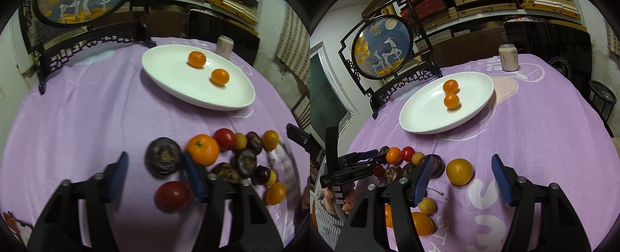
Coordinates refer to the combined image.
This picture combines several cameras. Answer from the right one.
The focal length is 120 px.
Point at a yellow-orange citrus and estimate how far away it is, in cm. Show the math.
Position in the image: (459, 171)
Edge pixels: (445, 172), (473, 172)
Span in the image = 473 − 445 = 28 px
True span ≈ 3.6 cm
Depth = focal length × true span ÷ span in the image = 120 × 3.6 ÷ 28 = 15.4 cm
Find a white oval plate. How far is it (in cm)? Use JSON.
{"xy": [418, 118], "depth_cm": 29.7}
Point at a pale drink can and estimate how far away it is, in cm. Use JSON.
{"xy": [509, 57], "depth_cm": 31.6}
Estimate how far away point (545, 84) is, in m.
0.240
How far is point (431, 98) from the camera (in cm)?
35.9
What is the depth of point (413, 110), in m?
0.324
